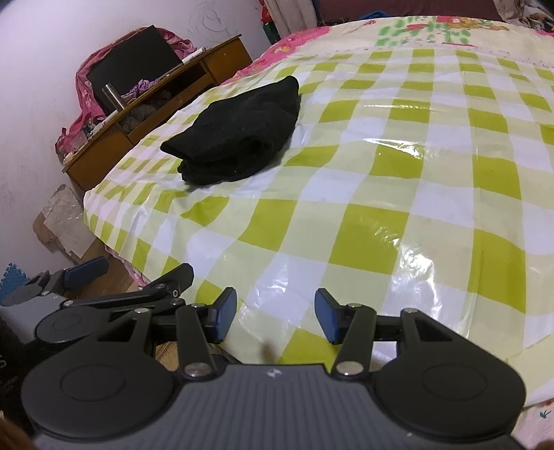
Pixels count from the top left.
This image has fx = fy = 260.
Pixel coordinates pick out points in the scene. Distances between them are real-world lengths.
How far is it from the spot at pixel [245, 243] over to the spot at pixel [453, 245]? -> The vector from the spot at pixel [245, 243] to the spot at pixel [453, 245] has a length of 18.8 cm.
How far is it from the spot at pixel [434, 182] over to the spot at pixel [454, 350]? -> The vector from the spot at pixel [434, 182] to the spot at pixel [454, 350] has a length of 18.9 cm.
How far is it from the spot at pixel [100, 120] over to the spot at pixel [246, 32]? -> The vector from the spot at pixel [100, 120] to the spot at pixel [246, 32] has a length of 157.9 cm.
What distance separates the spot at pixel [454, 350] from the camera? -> From where the picture was taken, the spot at pixel [454, 350] is about 5.4 cm away.
